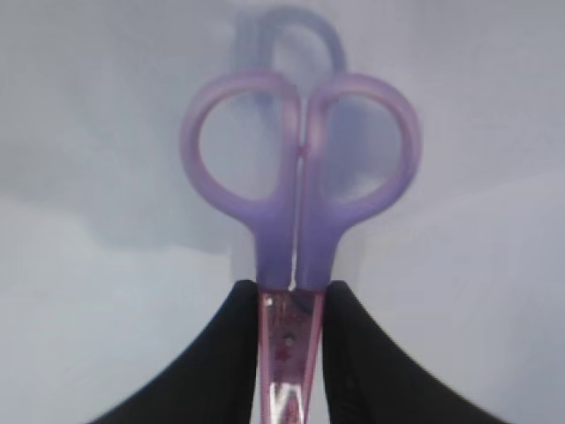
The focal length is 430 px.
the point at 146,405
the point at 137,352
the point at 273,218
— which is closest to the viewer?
the point at 146,405

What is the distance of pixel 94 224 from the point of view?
14.4 cm

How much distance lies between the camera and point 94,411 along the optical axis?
178 millimetres

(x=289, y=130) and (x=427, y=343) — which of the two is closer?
(x=289, y=130)

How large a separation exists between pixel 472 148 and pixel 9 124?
0.141 meters

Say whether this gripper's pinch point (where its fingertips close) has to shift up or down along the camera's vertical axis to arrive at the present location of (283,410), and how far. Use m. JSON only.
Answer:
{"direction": "down", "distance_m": 0.028}

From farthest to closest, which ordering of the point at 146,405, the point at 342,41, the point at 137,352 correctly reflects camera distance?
1. the point at 137,352
2. the point at 342,41
3. the point at 146,405

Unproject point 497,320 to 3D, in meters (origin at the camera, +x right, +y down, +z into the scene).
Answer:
(0.080, 0.046, 0.164)

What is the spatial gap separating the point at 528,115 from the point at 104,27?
12.5 cm

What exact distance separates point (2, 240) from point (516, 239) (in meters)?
0.173

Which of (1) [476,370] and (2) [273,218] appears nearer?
(2) [273,218]

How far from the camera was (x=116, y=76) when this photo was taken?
0.125 metres

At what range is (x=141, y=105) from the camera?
129 millimetres

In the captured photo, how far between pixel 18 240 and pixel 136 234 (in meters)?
0.039

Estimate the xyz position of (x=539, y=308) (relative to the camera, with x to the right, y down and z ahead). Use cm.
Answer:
(9.5, 4.1, 16.2)

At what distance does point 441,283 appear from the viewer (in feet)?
0.513

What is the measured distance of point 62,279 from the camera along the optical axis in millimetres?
153

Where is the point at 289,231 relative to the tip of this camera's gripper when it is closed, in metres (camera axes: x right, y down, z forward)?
(0.000, -0.020, 0.025)

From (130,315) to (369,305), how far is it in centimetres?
8.7

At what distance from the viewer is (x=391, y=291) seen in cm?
15.8

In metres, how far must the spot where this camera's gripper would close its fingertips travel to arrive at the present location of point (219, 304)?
0.046

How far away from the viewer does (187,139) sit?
0.132 metres

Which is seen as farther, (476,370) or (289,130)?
(476,370)

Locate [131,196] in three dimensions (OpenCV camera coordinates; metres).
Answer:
(-0.049, 0.000, 0.140)

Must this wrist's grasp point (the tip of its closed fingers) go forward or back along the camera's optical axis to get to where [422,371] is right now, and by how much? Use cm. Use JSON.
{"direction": "back", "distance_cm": 4.3}

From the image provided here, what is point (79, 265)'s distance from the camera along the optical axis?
15.0 cm

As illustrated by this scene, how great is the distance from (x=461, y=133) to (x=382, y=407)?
9.5cm
